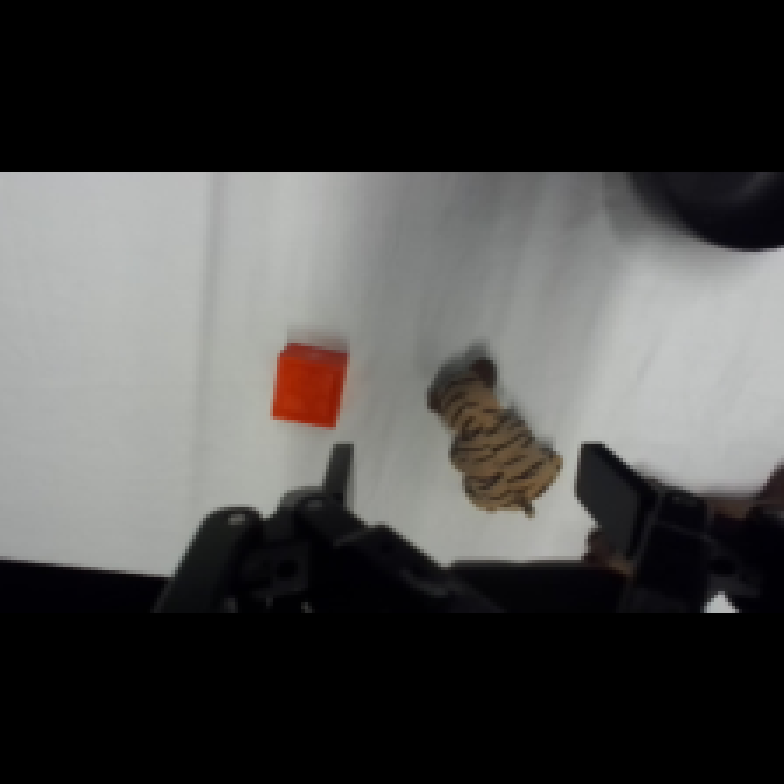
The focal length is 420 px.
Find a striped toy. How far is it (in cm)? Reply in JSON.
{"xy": [491, 439], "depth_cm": 35.4}
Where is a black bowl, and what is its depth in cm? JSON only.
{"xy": [719, 208], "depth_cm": 35.4}
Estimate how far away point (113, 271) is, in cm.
36.9
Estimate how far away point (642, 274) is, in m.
0.375
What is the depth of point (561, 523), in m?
0.449
